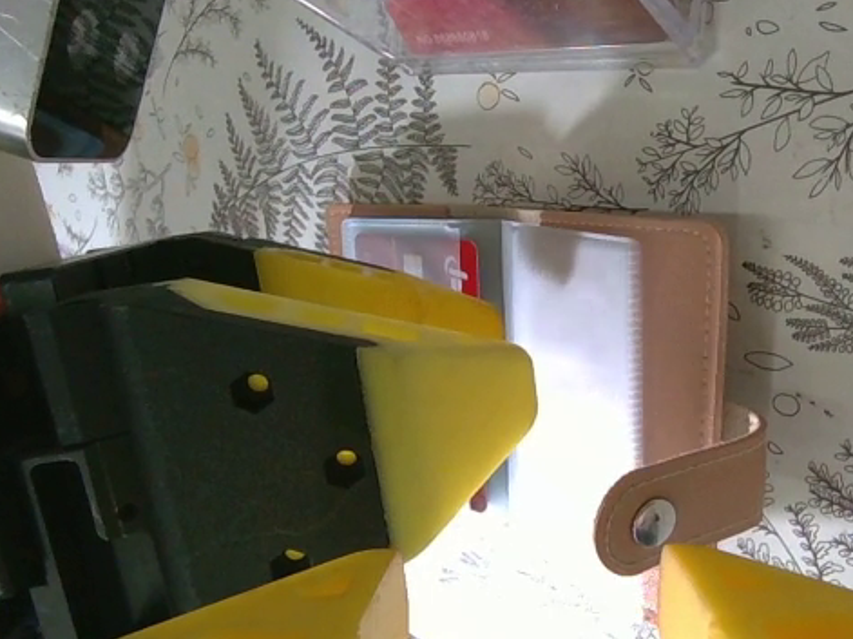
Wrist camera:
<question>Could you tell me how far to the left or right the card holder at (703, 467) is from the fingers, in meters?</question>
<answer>0.033 meters to the right</answer>
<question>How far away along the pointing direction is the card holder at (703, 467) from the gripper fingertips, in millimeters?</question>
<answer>39 millimeters</answer>
